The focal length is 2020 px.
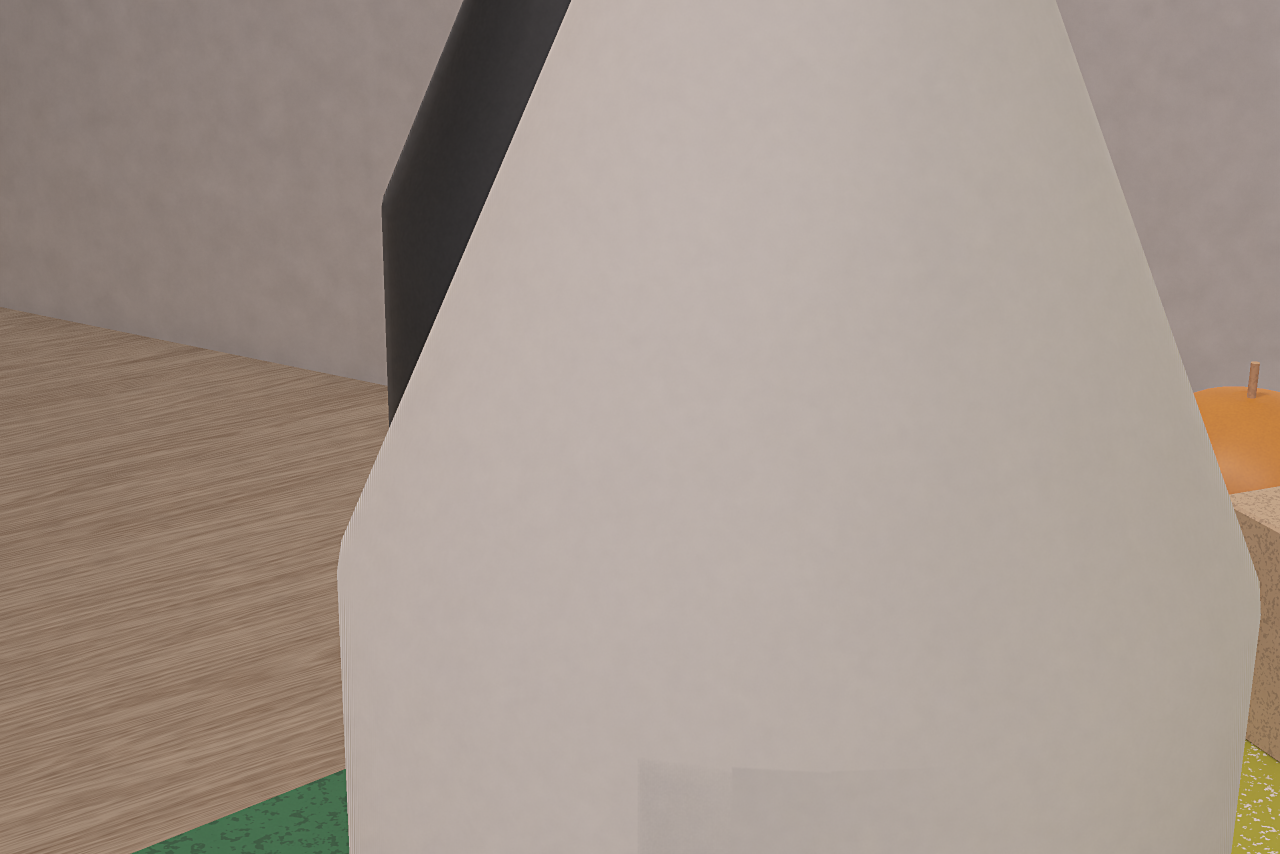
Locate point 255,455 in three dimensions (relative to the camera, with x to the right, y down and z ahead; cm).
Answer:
(-59.6, 4.4, 312.5)

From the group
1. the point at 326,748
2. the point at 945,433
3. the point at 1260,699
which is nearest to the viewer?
the point at 945,433

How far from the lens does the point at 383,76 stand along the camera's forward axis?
3.26 meters

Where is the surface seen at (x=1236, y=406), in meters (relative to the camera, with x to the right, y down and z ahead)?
(0.167, -0.006, 0.563)

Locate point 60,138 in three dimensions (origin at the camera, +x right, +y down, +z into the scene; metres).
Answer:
(-1.052, -0.524, 3.663)

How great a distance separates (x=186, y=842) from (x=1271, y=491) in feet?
0.95

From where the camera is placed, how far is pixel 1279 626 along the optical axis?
0.51m

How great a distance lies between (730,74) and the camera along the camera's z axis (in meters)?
0.14

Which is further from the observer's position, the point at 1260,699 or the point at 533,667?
the point at 1260,699

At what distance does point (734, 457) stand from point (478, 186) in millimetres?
131

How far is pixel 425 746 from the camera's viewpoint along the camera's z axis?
0.486 ft

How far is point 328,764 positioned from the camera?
2.22 metres

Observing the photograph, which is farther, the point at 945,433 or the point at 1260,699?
the point at 1260,699

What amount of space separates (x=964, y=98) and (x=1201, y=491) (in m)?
0.04

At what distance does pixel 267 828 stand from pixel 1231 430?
290 millimetres

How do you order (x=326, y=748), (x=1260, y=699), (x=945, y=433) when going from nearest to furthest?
(x=945, y=433) → (x=1260, y=699) → (x=326, y=748)

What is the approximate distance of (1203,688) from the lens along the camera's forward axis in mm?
146

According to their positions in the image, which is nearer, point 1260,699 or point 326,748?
point 1260,699

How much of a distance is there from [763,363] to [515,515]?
0.02m

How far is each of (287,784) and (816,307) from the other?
2.12m

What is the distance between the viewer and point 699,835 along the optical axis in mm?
137

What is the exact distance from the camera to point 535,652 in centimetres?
14.0

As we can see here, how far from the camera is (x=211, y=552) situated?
276.8 cm
